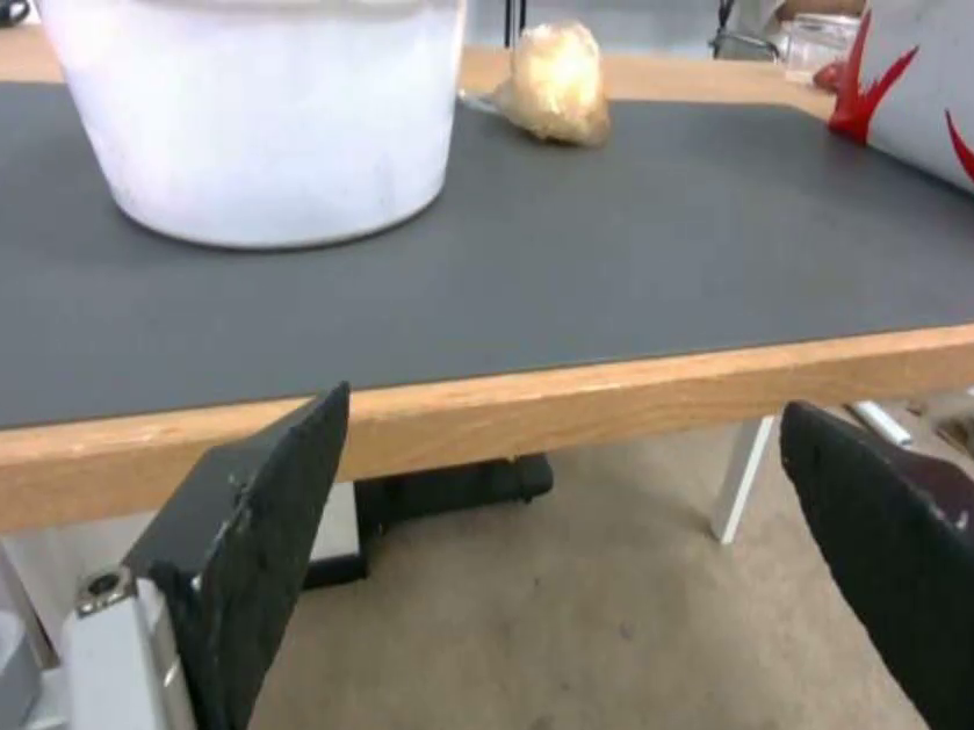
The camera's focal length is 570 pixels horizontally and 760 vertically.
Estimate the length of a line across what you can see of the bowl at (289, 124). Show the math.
Real span: about 17.9 cm
Edges: (83, 124), (452, 124)
Span in the image = 452 - 83 = 369 px
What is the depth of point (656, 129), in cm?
51.1
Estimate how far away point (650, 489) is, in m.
1.394
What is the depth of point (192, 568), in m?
0.078
